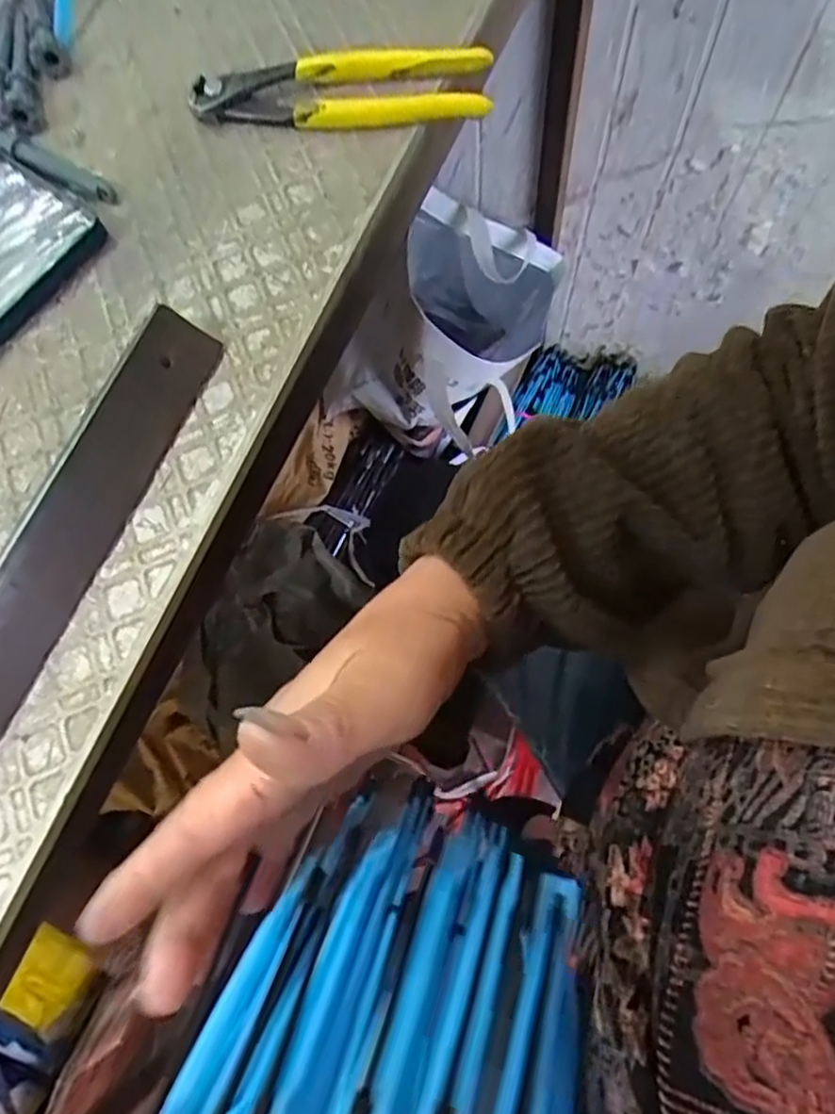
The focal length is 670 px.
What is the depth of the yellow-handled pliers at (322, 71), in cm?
37.3
